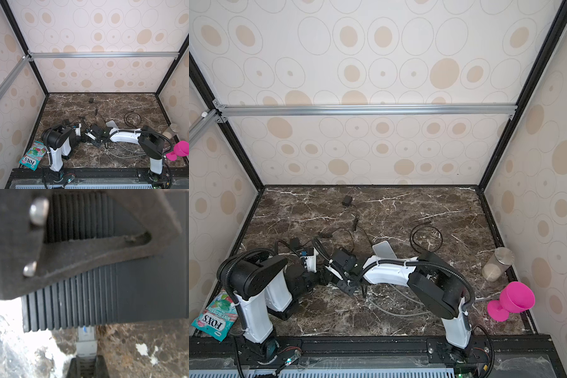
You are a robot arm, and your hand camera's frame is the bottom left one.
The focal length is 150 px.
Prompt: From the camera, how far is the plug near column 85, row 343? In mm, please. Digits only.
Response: 95

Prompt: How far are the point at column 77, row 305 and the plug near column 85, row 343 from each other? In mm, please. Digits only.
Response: 31

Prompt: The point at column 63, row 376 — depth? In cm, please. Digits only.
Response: 10.7

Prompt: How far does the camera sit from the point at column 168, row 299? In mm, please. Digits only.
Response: 81

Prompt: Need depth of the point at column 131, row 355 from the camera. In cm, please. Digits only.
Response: 11.1

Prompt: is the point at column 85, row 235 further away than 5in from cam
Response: no

